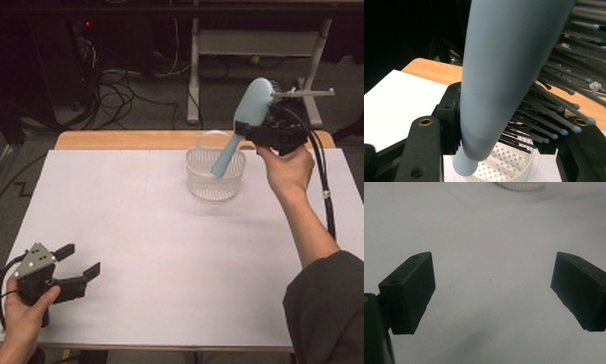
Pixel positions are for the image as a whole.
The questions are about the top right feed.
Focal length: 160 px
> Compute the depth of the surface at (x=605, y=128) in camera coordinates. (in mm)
Roughly 319 millimeters from the viewpoint.
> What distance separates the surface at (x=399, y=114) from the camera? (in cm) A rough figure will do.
The camera is 41 centimeters from the surface at (x=399, y=114).
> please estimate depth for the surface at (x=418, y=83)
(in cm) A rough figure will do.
About 48 centimeters.
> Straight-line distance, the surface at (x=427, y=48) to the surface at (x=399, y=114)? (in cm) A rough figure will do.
121 centimeters
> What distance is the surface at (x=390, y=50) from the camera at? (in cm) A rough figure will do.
Depth: 121 centimeters.
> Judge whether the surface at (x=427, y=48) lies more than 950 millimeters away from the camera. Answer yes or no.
Yes
